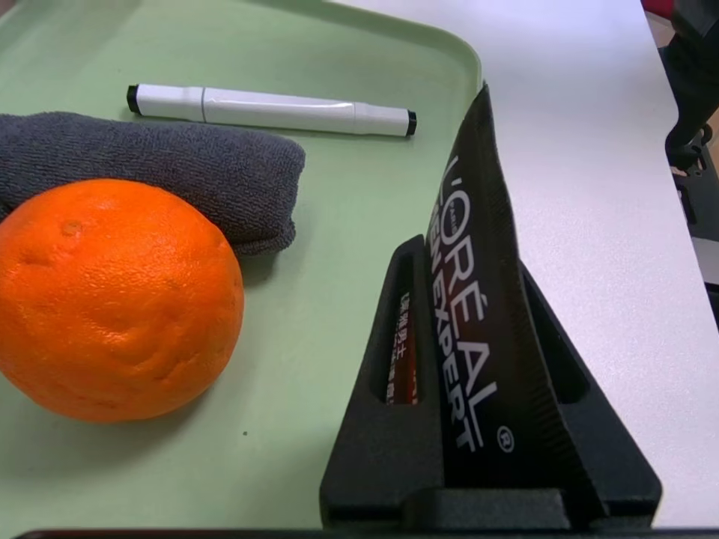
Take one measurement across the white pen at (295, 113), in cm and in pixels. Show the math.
Actual size ≈ 15.3 cm
Endpoints: (126, 97), (415, 125)
Size in the image = √((415 - 126)² + (125 - 97)²) = 290 px
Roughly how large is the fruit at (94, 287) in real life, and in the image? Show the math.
Actual size ≈ 7.4 cm
Endpoints: (10, 214), (207, 386)
Size in the image = √((207 - 10)² + (386 - 214)²) = 262 px
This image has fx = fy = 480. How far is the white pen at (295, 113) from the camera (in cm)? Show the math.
Depth = focal length × actual size / size in the image = 480 × 15.3 / 290 = 25.3 cm
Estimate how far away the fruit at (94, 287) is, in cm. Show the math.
Depth = focal length × actual size / size in the image = 480 × 7.4 / 262 = 13.6 cm
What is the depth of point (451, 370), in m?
0.096
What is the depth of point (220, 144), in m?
0.190
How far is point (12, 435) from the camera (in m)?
0.164
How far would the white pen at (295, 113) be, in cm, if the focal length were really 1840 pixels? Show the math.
Depth = focal length × actual size / size in the image = 1840 × 15.3 / 290 = 97.1 cm
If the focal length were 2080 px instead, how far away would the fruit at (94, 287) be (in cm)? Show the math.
Depth = focal length × actual size / size in the image = 2080 × 7.4 / 262 = 58.7 cm
